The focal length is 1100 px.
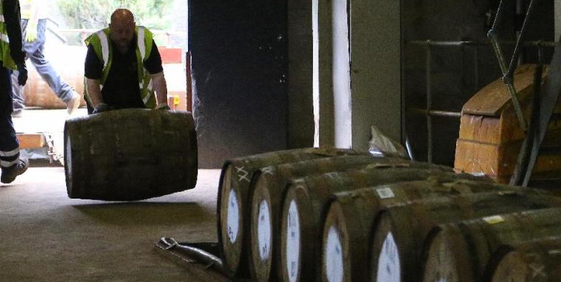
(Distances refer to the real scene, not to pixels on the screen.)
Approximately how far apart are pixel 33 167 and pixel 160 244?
5130mm

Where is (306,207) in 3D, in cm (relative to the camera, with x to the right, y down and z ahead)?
(11, 28, 461)

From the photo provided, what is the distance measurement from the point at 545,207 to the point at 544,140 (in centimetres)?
452

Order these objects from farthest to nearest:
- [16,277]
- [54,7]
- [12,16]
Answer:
[54,7]
[12,16]
[16,277]

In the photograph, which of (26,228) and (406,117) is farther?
(406,117)

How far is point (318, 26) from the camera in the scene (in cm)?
1013

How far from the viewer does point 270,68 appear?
11176 millimetres

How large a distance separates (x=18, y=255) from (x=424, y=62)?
17.5 ft

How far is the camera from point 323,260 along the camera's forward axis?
4475 millimetres

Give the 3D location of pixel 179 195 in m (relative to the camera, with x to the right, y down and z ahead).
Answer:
(-0.84, 0.45, 9.15)

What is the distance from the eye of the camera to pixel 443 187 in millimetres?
4163

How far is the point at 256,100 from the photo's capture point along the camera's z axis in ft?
36.8

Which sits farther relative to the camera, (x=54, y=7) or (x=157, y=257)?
(x=54, y=7)

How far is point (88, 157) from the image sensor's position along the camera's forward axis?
8232mm

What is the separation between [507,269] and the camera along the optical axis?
3143mm

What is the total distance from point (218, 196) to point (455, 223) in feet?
8.40

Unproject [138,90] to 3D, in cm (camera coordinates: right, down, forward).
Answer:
(-118, -42, 909)

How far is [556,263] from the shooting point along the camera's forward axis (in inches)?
120

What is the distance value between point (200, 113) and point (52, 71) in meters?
2.87

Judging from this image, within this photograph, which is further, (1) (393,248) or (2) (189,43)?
(2) (189,43)

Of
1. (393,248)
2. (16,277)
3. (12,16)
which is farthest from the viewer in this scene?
(12,16)

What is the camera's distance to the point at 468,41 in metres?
8.97

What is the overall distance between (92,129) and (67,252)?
1751 millimetres
